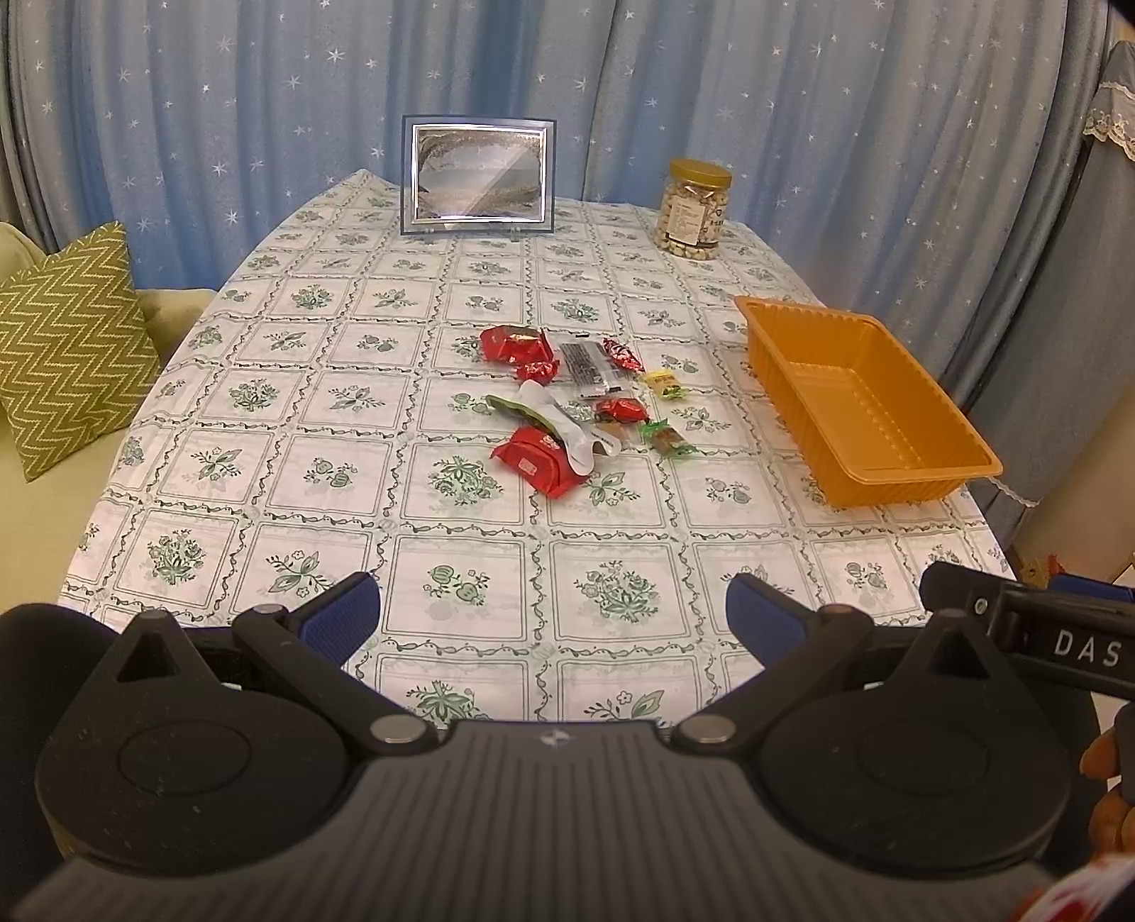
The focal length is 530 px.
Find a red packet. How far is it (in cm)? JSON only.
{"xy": [530, 452], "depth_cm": 38.3}
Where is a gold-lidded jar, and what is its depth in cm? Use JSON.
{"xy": [695, 193], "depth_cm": 69.1}
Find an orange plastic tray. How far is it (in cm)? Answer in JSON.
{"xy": [877, 430], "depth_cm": 49.7}
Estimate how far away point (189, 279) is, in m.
1.00
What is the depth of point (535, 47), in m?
0.72
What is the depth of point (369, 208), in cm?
76.3
